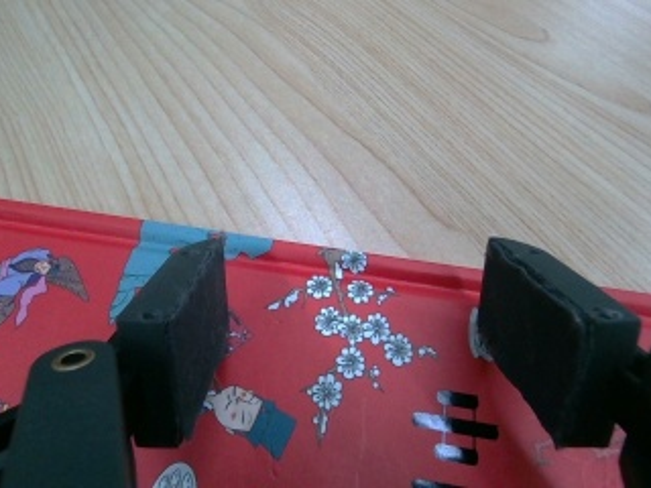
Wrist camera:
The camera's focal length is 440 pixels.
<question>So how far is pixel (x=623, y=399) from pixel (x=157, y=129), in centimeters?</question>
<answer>15.0 centimeters</answer>
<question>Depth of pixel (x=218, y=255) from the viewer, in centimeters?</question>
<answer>8.8 centimeters</answer>
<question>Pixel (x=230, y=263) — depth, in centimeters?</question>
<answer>11.5 centimeters</answer>
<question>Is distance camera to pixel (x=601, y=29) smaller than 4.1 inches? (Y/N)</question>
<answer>N</answer>
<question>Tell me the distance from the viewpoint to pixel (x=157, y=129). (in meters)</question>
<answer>0.154 meters</answer>
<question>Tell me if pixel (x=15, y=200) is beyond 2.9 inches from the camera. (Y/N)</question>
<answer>Y</answer>
